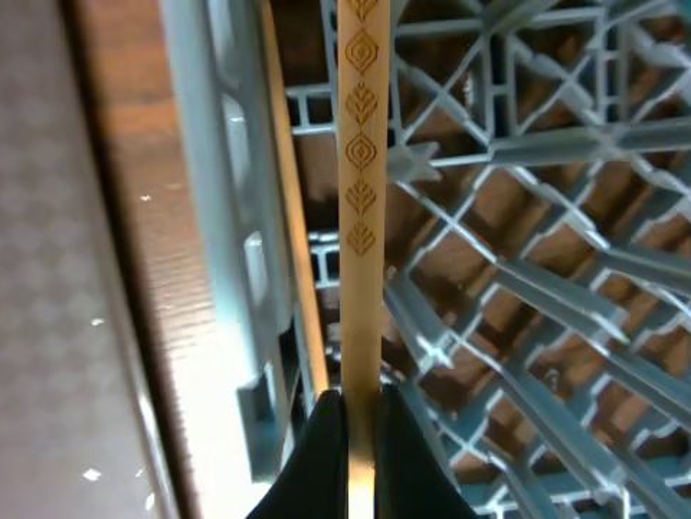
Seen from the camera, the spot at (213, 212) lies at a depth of twelve centimetres.
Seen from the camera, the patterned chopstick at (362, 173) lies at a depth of eight centimetres.
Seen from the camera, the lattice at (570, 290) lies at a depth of sixteen centimetres.
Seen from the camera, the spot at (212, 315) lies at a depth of twenty-two centimetres.
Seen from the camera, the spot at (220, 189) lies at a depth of twelve centimetres.
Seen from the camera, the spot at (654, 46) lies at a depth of twenty centimetres.
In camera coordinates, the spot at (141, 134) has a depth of twenty-one centimetres.
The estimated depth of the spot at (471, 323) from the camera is twenty centimetres.
